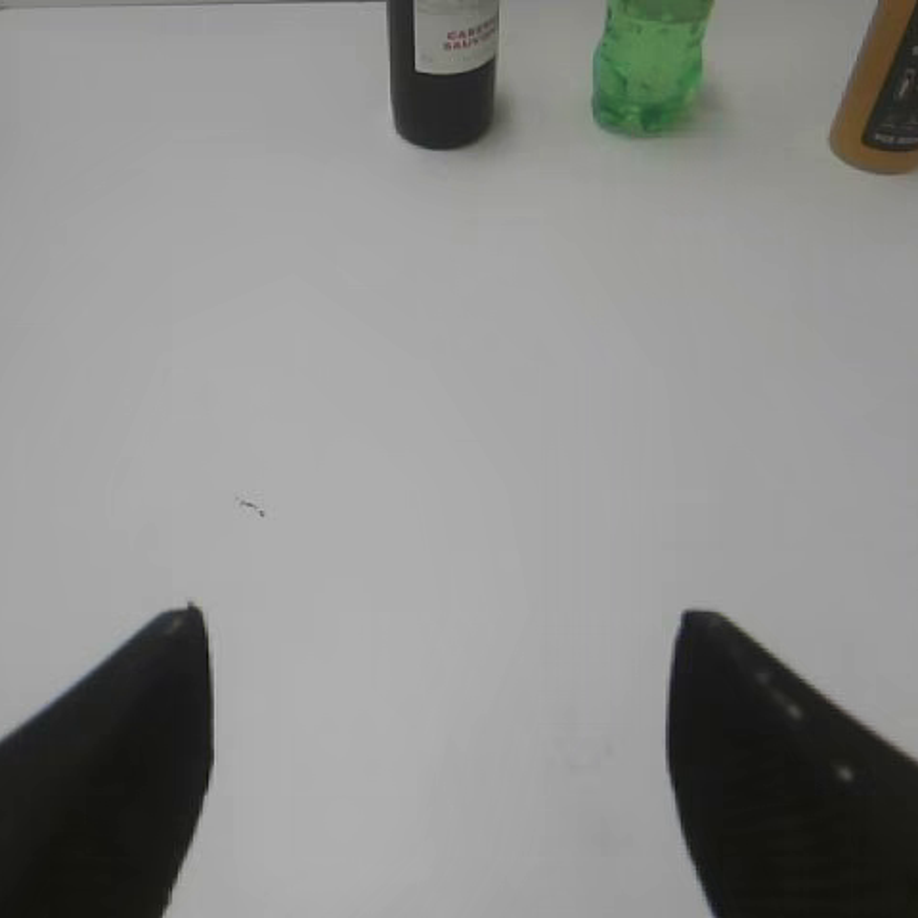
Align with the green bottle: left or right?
Right.
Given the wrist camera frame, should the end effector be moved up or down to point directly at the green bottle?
Up.
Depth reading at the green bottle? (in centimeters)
Around 49.0 cm.
